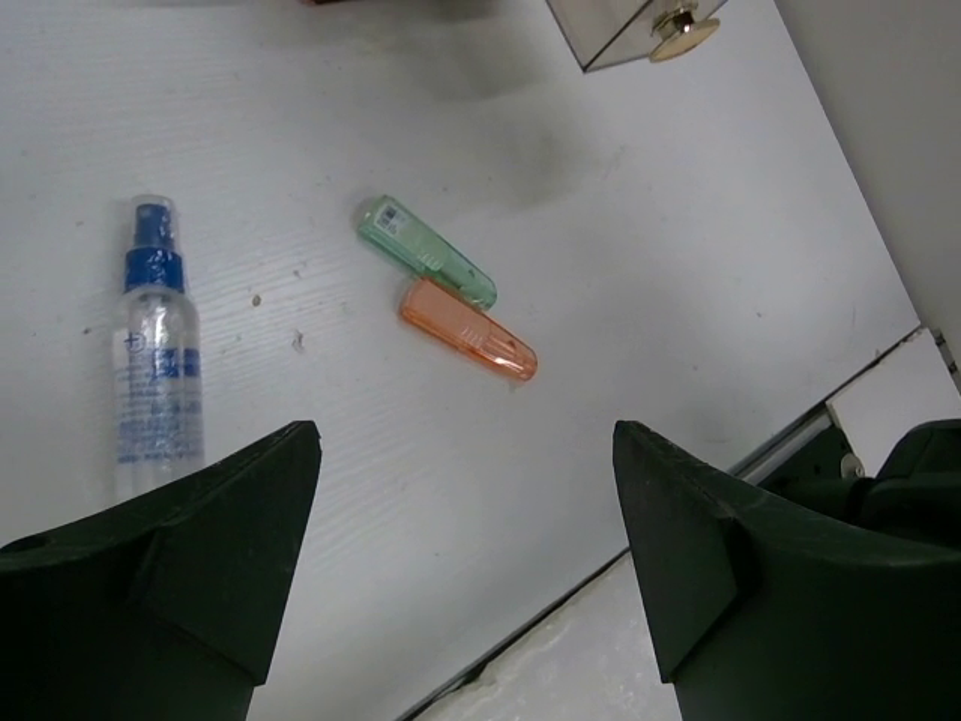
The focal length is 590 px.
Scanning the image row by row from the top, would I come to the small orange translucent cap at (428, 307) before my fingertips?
Yes.
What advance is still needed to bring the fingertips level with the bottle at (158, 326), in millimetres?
82 millimetres.
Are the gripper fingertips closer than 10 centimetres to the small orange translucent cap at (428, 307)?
No.
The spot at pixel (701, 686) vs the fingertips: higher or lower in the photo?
Lower.
